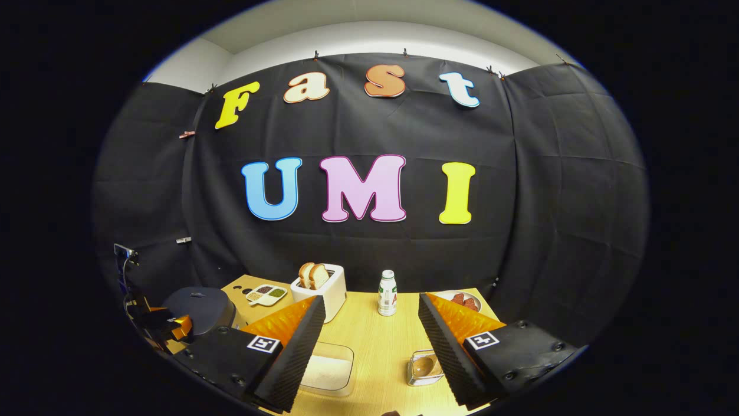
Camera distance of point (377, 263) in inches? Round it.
32
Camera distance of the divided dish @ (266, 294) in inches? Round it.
25
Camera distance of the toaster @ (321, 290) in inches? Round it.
20
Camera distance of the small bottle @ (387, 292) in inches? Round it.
21
